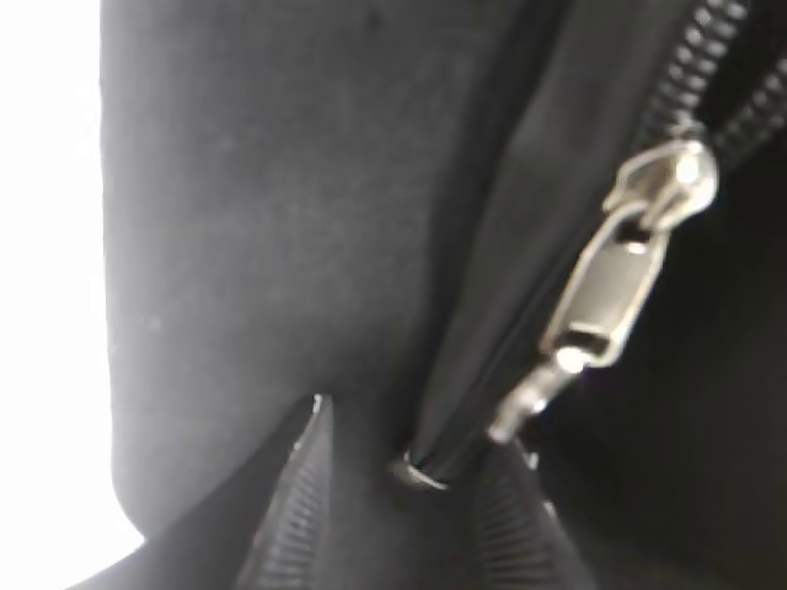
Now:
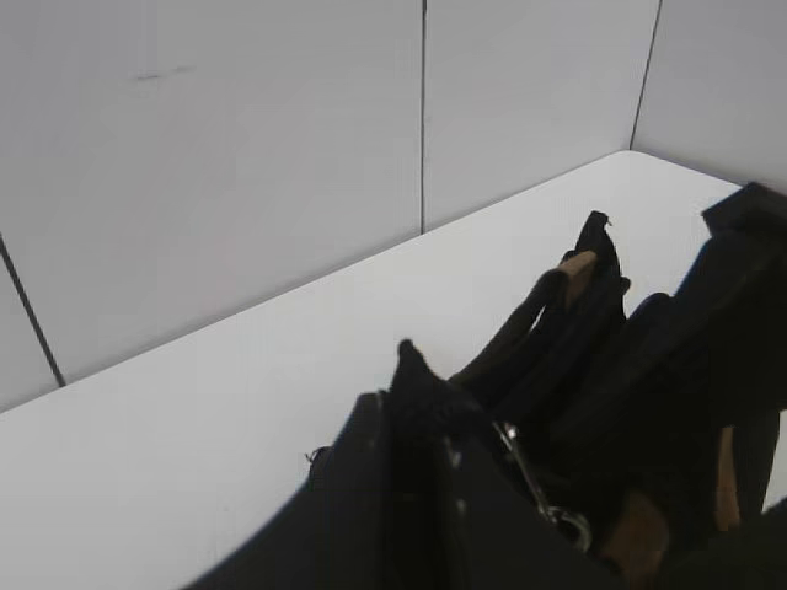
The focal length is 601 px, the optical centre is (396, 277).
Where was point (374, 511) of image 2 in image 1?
on the gripper
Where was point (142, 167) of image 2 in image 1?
out of view
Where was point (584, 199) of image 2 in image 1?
out of view
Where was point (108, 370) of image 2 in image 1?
out of view
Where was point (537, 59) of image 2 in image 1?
out of view
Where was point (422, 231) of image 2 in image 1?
out of view
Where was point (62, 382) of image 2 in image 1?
out of view
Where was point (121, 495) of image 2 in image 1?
out of view
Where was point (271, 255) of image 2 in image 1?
out of view
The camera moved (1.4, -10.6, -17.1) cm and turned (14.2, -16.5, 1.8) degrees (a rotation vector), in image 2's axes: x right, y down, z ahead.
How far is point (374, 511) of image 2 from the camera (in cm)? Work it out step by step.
In image 1: it moves with the camera, so can't triangulate
Depth ~ 7.7 cm
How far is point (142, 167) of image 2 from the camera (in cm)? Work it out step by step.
In image 1: out of view, so can't triangulate
Depth ~ 45.9 cm
